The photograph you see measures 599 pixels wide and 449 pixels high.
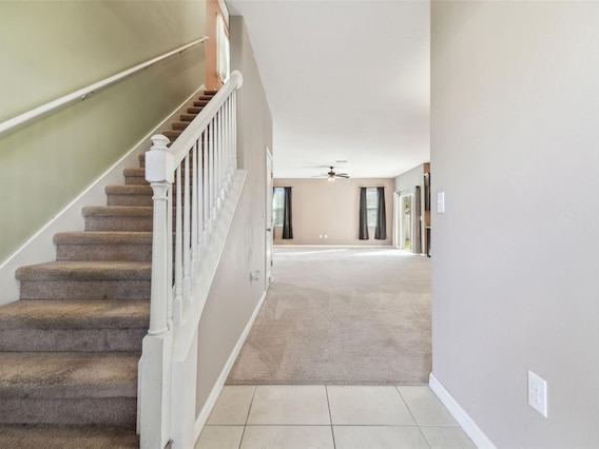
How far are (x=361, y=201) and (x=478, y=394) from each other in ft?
30.5

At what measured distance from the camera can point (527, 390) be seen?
983 millimetres

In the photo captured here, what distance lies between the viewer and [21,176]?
1.60 m

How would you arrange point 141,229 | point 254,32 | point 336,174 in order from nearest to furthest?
point 141,229
point 254,32
point 336,174

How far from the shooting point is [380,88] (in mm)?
3352

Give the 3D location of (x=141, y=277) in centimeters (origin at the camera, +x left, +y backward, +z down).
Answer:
(86, -155, 29)

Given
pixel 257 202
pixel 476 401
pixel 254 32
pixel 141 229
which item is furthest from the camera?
pixel 257 202

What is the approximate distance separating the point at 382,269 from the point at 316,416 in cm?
450

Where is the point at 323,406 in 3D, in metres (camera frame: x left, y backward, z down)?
(-0.13, -1.51, 0.98)

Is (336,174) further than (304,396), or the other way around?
(336,174)

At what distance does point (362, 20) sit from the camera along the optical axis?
2.23 metres

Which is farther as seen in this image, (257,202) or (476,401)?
(257,202)

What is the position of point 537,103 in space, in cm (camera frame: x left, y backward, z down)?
(-81, -94, -41)

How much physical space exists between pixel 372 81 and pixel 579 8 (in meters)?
2.61

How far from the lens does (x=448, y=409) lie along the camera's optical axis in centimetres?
146

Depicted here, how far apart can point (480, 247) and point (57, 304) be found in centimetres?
211

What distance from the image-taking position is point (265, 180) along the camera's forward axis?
3.53 meters

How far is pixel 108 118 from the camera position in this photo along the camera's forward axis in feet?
7.45

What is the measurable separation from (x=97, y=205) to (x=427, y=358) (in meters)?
2.70

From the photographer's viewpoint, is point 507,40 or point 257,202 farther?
point 257,202

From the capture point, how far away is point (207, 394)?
4.77 feet

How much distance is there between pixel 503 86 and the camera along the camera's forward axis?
1093mm

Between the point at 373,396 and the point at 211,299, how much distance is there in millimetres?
1072
